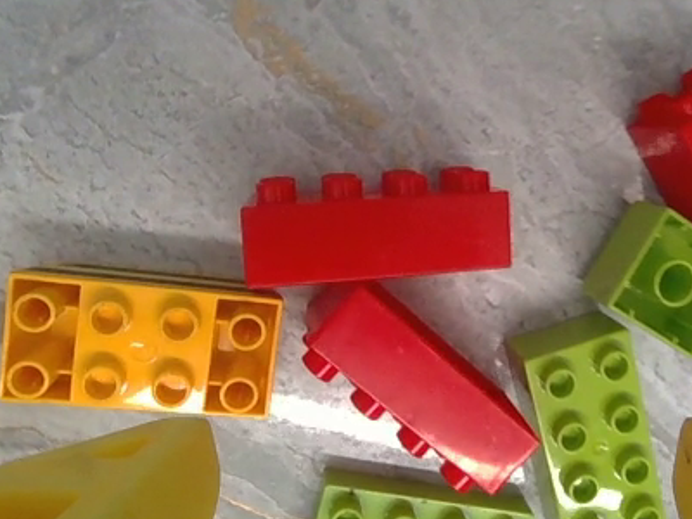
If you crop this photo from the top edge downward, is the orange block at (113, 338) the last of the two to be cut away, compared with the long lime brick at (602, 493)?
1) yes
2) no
2) no
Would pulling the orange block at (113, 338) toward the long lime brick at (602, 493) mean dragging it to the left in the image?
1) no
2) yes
1) no
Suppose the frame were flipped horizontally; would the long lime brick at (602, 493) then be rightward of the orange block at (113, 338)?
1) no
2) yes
1) no
